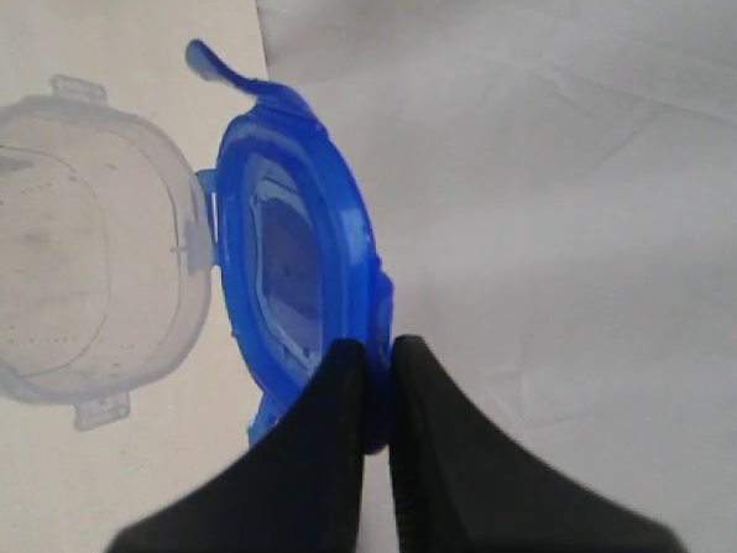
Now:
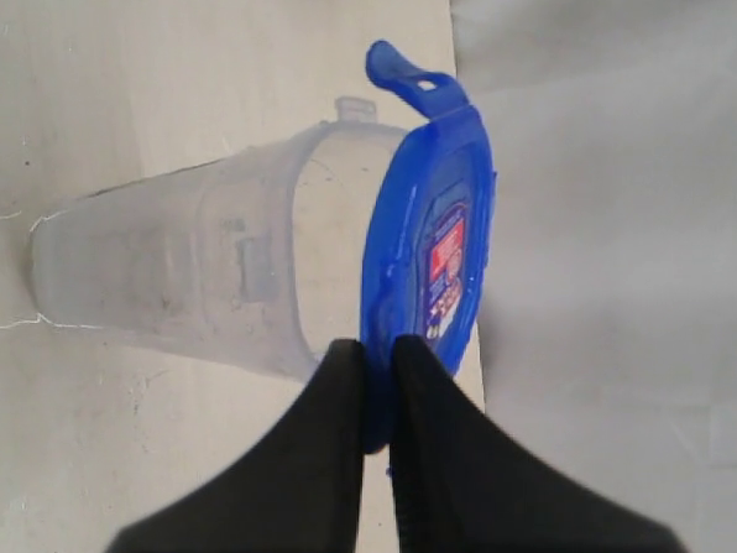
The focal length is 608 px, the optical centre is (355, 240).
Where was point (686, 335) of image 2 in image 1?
[495, 307]
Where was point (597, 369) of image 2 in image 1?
hidden
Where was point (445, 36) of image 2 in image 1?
[254, 29]
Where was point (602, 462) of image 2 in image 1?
hidden
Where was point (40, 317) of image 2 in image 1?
out of view
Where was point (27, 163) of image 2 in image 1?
out of view
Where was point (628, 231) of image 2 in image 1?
[438, 214]
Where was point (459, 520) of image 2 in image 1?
on the gripper
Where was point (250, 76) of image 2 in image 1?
[11, 65]
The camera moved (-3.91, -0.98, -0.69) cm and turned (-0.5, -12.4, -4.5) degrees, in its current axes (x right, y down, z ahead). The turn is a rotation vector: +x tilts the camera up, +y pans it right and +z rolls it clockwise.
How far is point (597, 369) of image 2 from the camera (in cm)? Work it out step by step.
Match in image 1: hidden, so can't triangulate
Depth by eye: about 52.2 cm
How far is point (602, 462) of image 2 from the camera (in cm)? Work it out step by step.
Match in image 1: hidden, so can't triangulate
Depth by eye: about 53.0 cm
